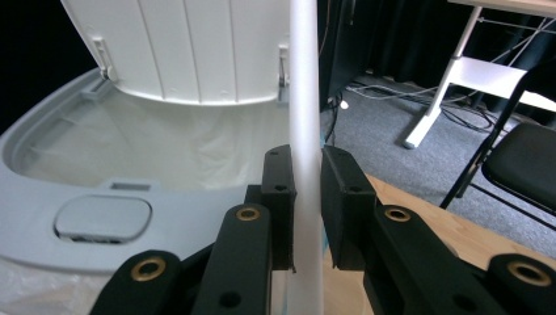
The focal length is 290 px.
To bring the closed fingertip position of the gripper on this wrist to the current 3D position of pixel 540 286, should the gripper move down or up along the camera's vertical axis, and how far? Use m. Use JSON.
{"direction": "down", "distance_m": 0.018}

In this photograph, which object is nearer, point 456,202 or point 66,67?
point 66,67

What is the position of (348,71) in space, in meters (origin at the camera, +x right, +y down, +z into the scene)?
(0.454, -0.549, 1.826)

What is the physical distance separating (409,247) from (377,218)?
0.039ft

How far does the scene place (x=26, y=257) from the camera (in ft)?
0.379

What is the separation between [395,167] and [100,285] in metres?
1.455

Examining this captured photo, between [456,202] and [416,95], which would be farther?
[416,95]

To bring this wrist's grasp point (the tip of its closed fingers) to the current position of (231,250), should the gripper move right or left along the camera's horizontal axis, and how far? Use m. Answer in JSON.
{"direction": "left", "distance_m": 0.018}

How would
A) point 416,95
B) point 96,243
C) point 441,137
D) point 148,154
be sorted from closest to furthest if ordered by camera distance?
point 96,243, point 148,154, point 441,137, point 416,95

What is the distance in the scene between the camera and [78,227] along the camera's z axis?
0.121m

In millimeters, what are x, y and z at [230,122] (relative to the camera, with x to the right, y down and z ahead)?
(-49, -36, 295)

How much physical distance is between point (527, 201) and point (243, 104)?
868 mm

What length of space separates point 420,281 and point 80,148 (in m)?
0.248

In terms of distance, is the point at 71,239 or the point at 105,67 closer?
the point at 71,239

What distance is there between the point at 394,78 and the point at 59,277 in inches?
89.73

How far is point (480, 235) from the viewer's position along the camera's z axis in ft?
1.365

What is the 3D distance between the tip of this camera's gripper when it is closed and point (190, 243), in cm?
5.4

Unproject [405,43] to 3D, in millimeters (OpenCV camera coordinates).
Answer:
(867, -764, 1914)

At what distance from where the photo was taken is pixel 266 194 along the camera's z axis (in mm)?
78

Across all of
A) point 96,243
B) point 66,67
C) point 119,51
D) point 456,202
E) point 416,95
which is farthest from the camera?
point 416,95

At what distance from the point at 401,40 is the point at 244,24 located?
203.4 centimetres

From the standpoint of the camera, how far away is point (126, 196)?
0.132 meters

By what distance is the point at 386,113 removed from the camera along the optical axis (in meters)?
1.786

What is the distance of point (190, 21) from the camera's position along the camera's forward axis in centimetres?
20.8

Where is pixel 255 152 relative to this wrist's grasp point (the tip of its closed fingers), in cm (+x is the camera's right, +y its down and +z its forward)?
(-3.4, -1.1, 20.3)

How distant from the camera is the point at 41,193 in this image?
13.3 centimetres

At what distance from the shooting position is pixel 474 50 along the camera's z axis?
1.618 metres
